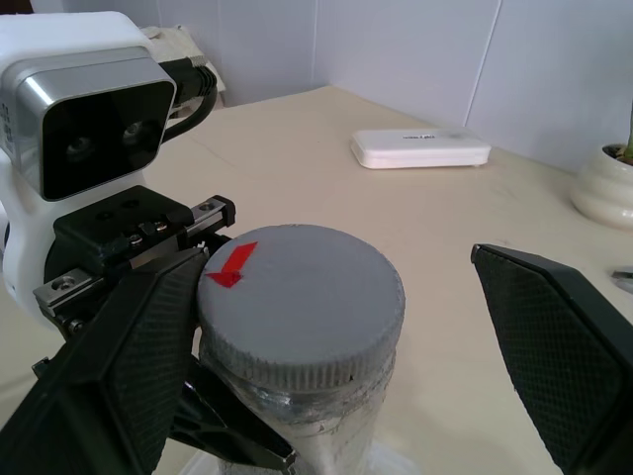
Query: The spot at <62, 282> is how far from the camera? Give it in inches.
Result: 5.2in
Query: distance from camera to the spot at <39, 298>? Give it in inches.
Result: 4.9in
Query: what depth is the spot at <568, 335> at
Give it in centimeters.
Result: 6.7cm
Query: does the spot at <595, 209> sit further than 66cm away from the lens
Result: no
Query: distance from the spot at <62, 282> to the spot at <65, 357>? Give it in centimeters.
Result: 8.7cm
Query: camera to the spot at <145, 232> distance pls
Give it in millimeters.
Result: 141mm
